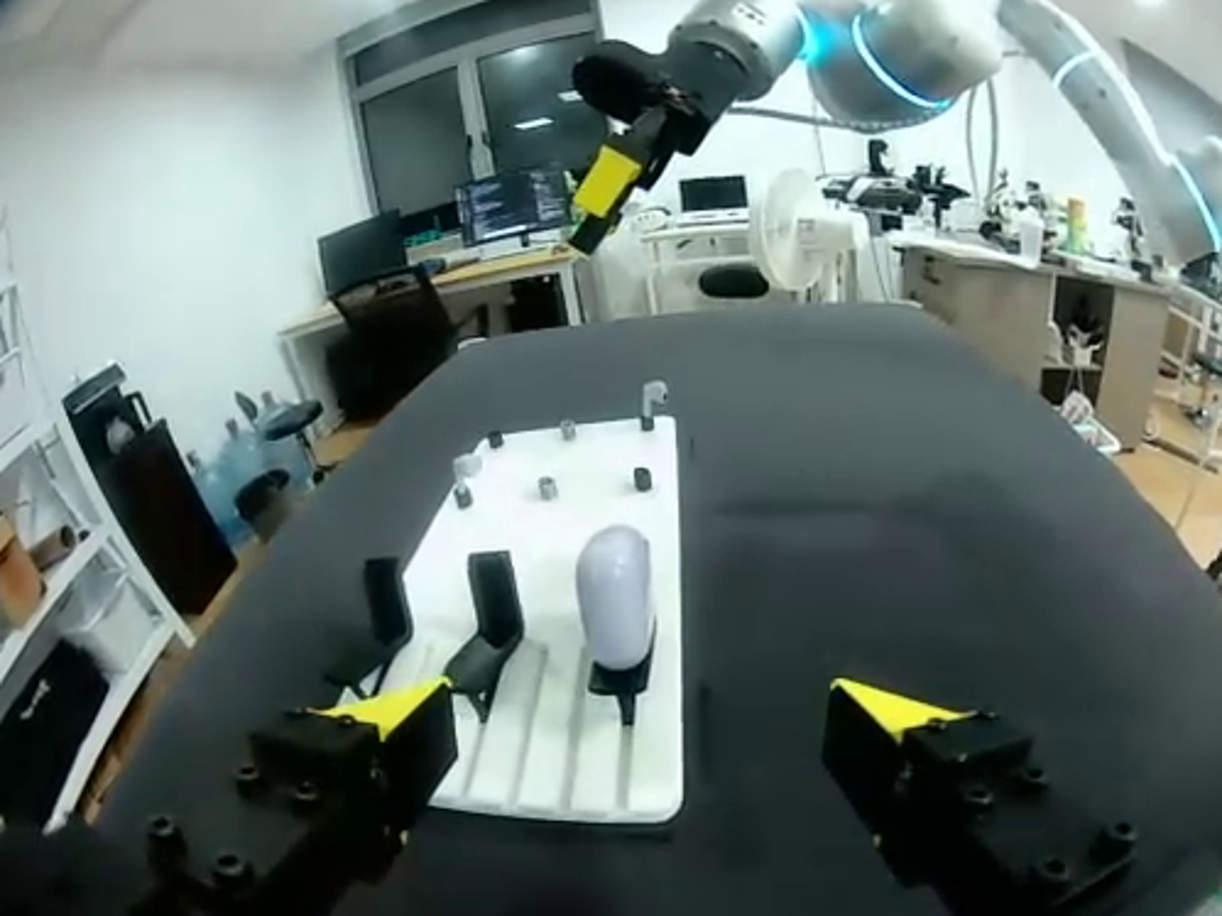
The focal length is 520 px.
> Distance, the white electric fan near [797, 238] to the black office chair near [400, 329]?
147.2 centimetres
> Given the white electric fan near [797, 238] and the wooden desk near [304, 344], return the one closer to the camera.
the white electric fan
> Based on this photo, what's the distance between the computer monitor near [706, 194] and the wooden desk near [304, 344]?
233.9 centimetres
